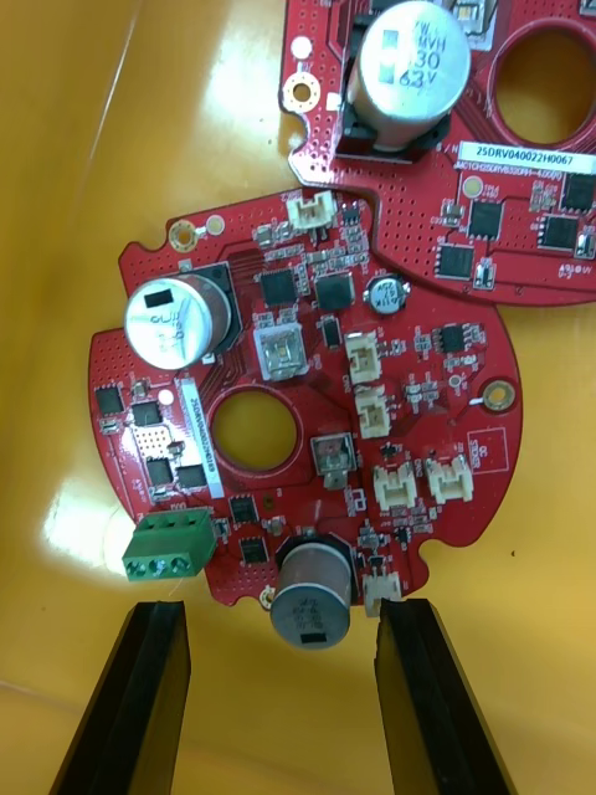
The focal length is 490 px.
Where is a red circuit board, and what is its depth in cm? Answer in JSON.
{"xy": [428, 401], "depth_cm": 9.7}
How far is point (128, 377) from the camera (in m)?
0.105
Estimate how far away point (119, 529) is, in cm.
11.9
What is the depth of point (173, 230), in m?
0.095
